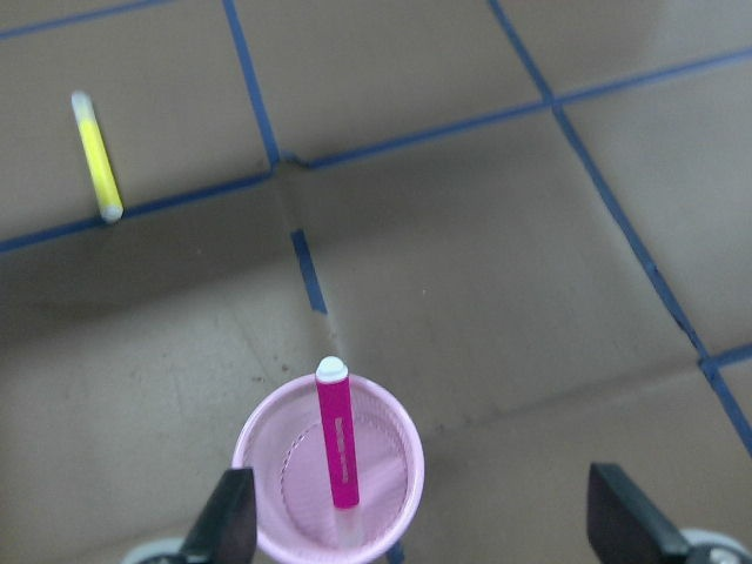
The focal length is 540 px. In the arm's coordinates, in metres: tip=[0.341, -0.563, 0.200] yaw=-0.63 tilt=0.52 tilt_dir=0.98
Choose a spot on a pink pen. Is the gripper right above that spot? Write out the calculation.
Pink pen: pixel (333, 376)
Going straight down, the gripper lands at: (411, 498)
Offset right in the image ≈ -0.035 m
Offset up in the image ≈ 0.053 m
Image right, in the arm's axes = (cos(yaw), sin(yaw)) = (cos(-0.63), sin(-0.63)) = (0.808, -0.589)
Image up, in the arm's axes = (-sin(yaw), cos(yaw)) = (0.589, 0.808)
Move = offset right × image right + offset up × image up = -0.035 × (0.808, -0.589) + 0.053 × (0.589, 0.808) = (0.003, 0.063) m
New position = tip + move = (0.341, -0.563) + (0.003, 0.063) = (0.344, -0.500) m
Distance to move = √(0.003² + 0.063²) = 0.063 m
Lined up (within 0.02 m)? 0.063 ≥ 0.02, so no
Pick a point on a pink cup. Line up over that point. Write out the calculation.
Pink cup: pixel (280, 441)
Going straight down, the gripper lands at: (411, 498)
Offset right in the image ≈ -0.072 m
Offset up in the image ≈ 0.034 m
Image right, in the arm's axes = (cos(yaw), sin(yaw)) = (cos(-0.63), sin(-0.63)) = (0.808, -0.589)
Image up, in the arm's axes = (-sin(yaw), cos(yaw)) = (0.589, 0.808)
Move = offset right × image right + offset up × image up = -0.072 × (0.808, -0.589) + 0.034 × (0.589, 0.808) = (-0.038, 0.070) m
New position = tip + move = (0.341, -0.563) + (-0.038, 0.070) = (0.303, -0.493) m
Distance to move = √((-0.038)² + 0.070²) = 0.080 m
Lined up already (within 0.02 m)? 0.080 ≥ 0.02, so no
